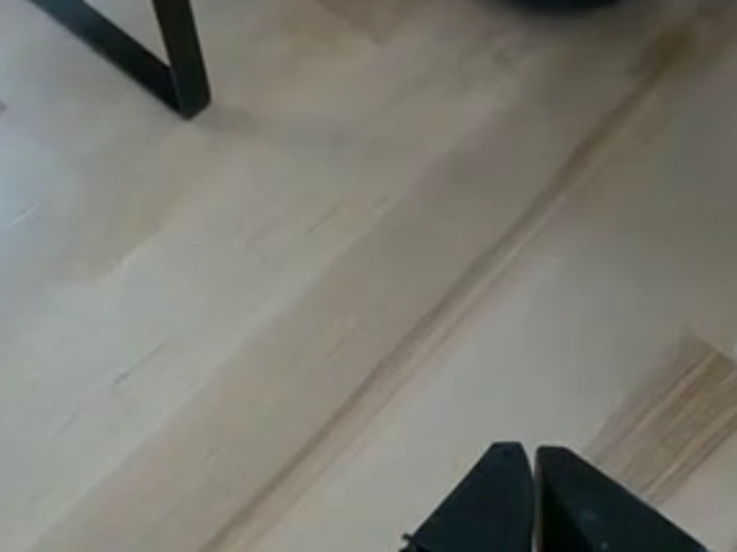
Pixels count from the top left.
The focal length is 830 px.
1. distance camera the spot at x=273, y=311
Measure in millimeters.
Close to 235 mm.
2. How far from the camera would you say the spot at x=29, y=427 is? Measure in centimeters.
Roughly 22.0 cm from the viewpoint.
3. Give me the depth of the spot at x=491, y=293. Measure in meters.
About 0.238 m.
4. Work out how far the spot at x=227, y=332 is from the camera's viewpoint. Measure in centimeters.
Roughly 23.2 cm.
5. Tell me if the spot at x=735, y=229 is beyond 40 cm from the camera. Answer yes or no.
No.
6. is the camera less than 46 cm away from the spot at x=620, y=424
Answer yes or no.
Yes.
